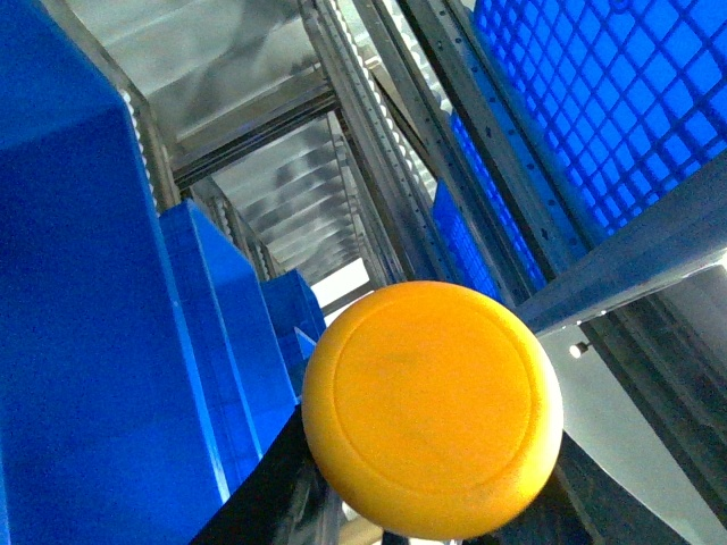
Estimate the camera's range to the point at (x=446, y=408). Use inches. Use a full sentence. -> In camera coordinates, the point at (x=446, y=408) has a depth of 2.6 inches.
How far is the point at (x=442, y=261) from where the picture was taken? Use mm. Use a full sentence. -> Relative to the camera, the point at (x=442, y=261) sits at a depth of 849 millimeters.
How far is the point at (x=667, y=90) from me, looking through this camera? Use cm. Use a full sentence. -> Relative to the camera, the point at (x=667, y=90) sits at a depth of 25.1 centimeters.
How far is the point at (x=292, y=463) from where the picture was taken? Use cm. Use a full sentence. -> The point at (x=292, y=463) has a depth from the camera of 6.6 centimeters.
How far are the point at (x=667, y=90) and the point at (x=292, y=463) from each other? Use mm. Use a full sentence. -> The estimated distance from the point at (x=292, y=463) to the point at (x=667, y=90) is 290 millimeters.
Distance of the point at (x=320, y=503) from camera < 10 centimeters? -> Yes.
